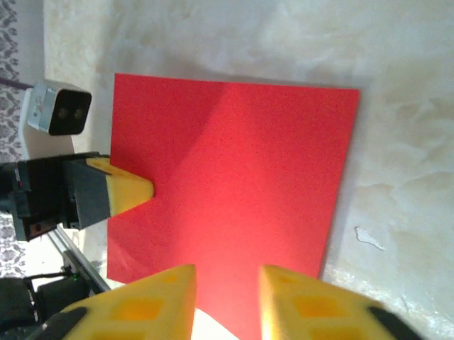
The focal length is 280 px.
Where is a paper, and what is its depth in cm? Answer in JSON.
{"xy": [234, 171], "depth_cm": 20.3}
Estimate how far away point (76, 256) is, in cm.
50.0
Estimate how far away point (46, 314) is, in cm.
40.6
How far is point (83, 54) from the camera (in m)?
0.42
